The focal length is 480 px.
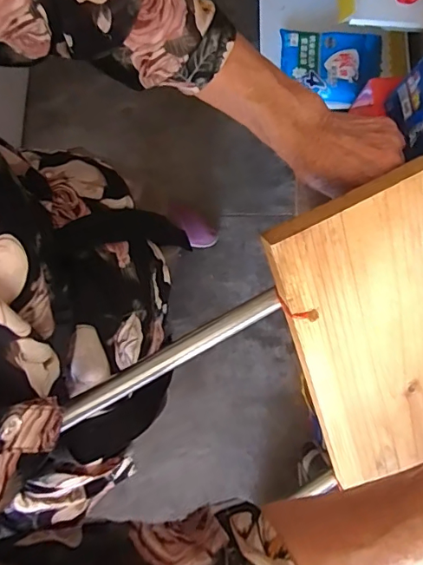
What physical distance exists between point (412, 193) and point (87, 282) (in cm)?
24.4

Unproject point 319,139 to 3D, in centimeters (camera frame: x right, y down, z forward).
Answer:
(8.2, -11.2, 34.6)

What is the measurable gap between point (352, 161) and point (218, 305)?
92.8 centimetres

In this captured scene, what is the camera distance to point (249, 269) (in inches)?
49.99

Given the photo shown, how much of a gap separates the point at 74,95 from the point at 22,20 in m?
1.132

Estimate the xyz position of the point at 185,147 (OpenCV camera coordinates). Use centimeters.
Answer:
(-7.1, -40.1, 130.9)

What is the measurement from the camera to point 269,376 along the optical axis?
1.263m

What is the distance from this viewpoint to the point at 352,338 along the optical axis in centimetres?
38.1

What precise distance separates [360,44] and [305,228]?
108.6 cm

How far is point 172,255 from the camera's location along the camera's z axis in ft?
4.155

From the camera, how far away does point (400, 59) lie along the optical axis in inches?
46.51

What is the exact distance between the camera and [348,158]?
345 millimetres

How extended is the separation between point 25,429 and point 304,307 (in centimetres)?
18.6

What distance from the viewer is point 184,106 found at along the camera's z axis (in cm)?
128.3

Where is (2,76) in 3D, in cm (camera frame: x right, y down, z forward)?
(-56.0, -56.4, 120.5)

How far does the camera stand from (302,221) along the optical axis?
0.315 metres

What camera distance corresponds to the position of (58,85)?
4.096 feet
